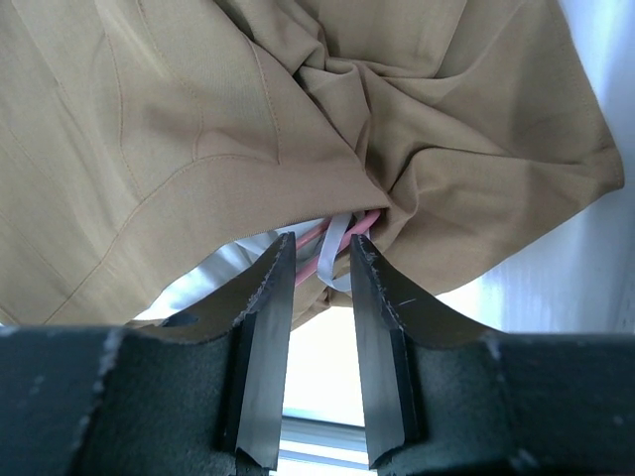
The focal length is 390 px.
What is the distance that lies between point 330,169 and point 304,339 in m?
0.14

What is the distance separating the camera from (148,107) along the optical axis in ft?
0.74

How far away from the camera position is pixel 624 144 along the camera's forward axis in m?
0.21

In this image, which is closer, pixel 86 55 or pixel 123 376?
pixel 123 376

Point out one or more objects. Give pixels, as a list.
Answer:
- skirt [198,118]

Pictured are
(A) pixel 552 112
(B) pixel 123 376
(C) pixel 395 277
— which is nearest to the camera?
(B) pixel 123 376

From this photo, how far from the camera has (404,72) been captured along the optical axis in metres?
0.22

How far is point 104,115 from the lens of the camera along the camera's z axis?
0.23 m

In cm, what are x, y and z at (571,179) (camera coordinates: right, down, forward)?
(14.6, -2.5, 21.8)

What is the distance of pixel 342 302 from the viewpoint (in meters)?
0.27

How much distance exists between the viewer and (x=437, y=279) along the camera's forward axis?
0.24 metres

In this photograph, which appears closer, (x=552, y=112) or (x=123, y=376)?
(x=123, y=376)

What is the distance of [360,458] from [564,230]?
23.3 centimetres

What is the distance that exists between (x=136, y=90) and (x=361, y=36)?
14.0 cm

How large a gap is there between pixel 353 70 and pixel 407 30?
37 mm

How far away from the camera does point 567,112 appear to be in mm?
205

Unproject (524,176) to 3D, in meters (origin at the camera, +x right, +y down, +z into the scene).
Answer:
(0.115, -0.027, 0.214)

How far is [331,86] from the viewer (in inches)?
8.33
